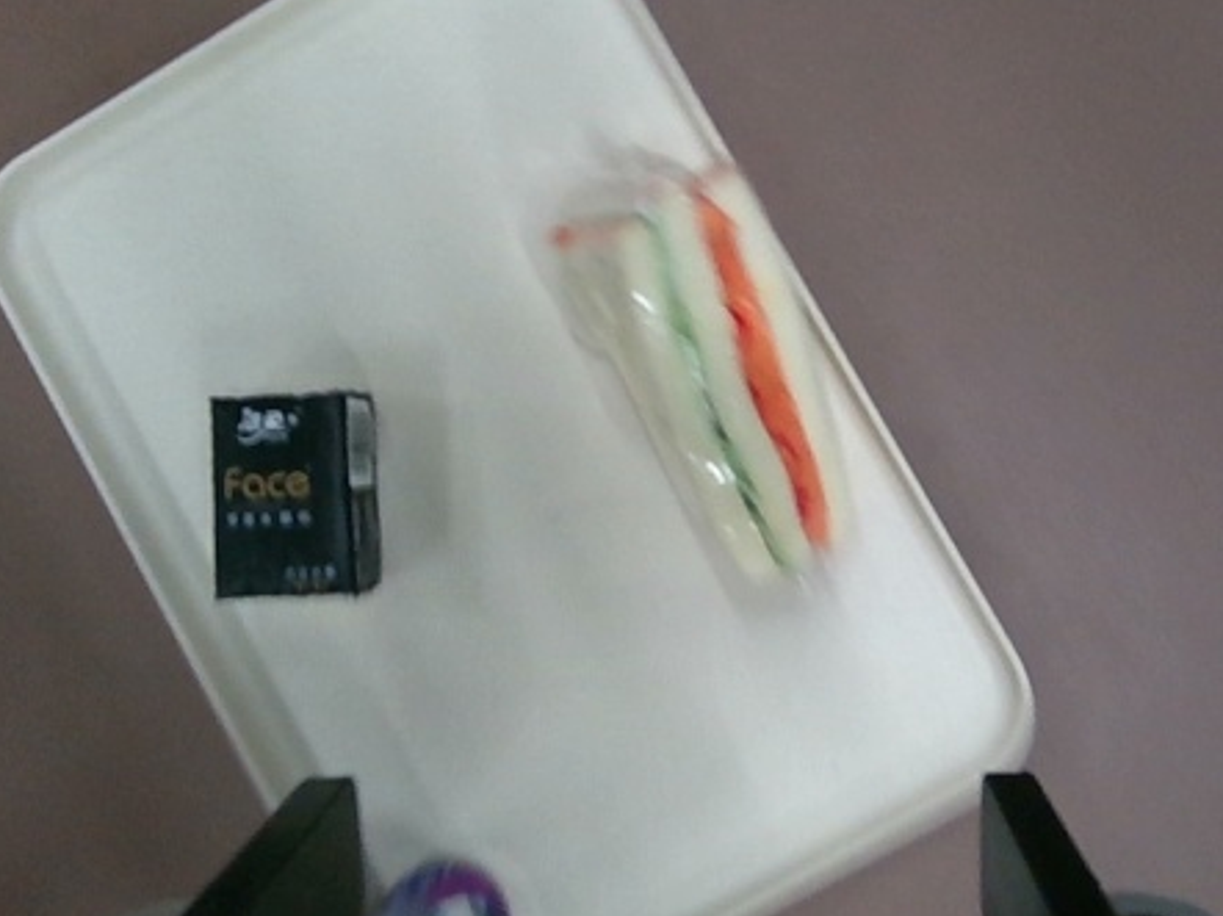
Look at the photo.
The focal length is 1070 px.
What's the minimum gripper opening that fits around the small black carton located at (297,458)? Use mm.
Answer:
54 mm, roughly.
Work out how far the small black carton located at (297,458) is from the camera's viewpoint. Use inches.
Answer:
Estimated at 14.7 in.
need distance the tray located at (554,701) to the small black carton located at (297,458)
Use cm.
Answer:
Approximately 12.8 cm.
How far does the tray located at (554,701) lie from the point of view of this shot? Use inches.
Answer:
It's 15.6 in away.
